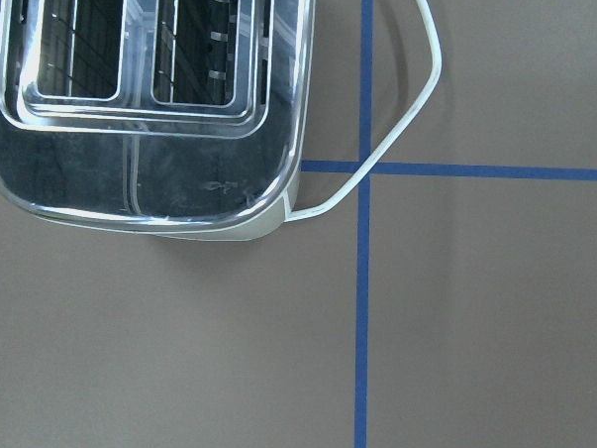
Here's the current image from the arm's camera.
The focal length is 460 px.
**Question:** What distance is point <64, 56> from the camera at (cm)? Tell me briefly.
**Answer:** Along the camera's viewing axis, point <64, 56> is 23.2 cm out.

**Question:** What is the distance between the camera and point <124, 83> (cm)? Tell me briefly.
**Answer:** The scene depth at point <124, 83> is 20.8 cm.

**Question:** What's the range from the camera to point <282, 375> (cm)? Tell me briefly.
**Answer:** Point <282, 375> lies at roughly 38.2 cm from the camera.

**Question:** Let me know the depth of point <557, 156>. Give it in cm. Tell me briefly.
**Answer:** The camera is separated from point <557, 156> by 39.3 cm.

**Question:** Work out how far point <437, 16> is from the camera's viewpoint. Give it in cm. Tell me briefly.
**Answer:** The z-distance from the camera to point <437, 16> is 40.0 cm.

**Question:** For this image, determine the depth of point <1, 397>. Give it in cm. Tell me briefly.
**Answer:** The scene depth at point <1, 397> is 38.0 cm.

